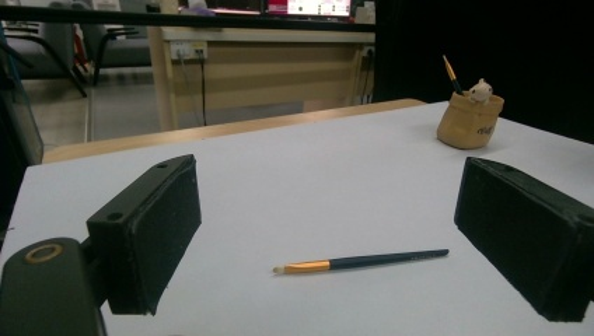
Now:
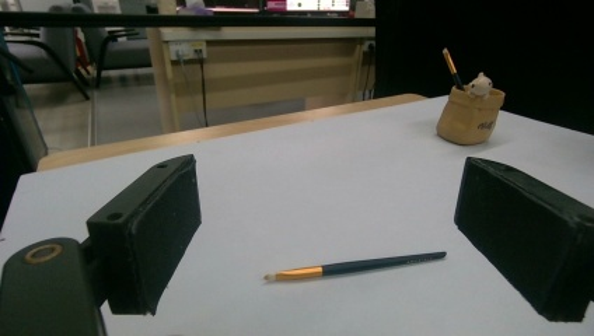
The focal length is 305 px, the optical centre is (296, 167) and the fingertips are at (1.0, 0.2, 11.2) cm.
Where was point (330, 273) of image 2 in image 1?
[337, 267]
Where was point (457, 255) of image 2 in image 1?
[459, 253]
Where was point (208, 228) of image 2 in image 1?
[209, 226]
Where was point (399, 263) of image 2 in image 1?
[404, 259]
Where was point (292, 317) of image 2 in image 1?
[300, 308]
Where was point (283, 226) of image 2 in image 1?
[289, 222]
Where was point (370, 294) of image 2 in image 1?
[376, 288]
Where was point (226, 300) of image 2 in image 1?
[235, 292]
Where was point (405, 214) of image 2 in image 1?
[408, 214]
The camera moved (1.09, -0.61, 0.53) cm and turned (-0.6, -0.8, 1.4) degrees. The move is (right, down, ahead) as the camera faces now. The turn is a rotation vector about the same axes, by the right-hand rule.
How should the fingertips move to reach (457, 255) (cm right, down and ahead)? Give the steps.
In image 1: (459, 253)
Lens distortion: small
With the camera's turn undone = (459, 253) rotated by (0.6, 0.8, -1.4) degrees = (466, 246)
Disparity in x = 466 − 457 = 9 px, too small to triangulate
Estimated depth ≈ 26.0 cm
Right of the camera = (x − centre x) × depth ÷ focal length = (457 − 296) × 26.0 ÷ 305 = 13.7 cm
Down from the camera = (y − centre y) × depth ÷ focal length = (255 − 167) × 26.0 ÷ 305 = 7.5 cm
Offset = (right, down, depth) − fingertips = (13.7, 7.5, 26.0) − (1.0, 0.2, 11.2) = (12.7, 7.3, 14.8) cm
Is that point where the fingertips would close? no
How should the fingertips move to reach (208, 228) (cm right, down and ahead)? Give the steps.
In image 1: (209, 226)
Lens distortion: small
With the camera's turn undone = (209, 226) rotated by (0.6, 0.8, -1.4) degrees = (215, 225)
Disparity in x = 215 − 208 = 7 px, too small to triangulate
Estimated depth ≈ 27.8 cm
Right of the camera = (x − centre x) × depth ÷ focal length = (208 − 296) × 27.8 ÷ 305 = -8.0 cm
Down from the camera = (y − centre y) × depth ÷ focal length = (228 − 167) × 27.8 ÷ 305 = 5.6 cm
Offset = (right, down, depth) − fingertips = (-8.0, 5.6, 27.8) − (1.0, 0.2, 11.2) = (-9.0, 5.4, 16.6) cm
Is that point where the fingertips would close? no
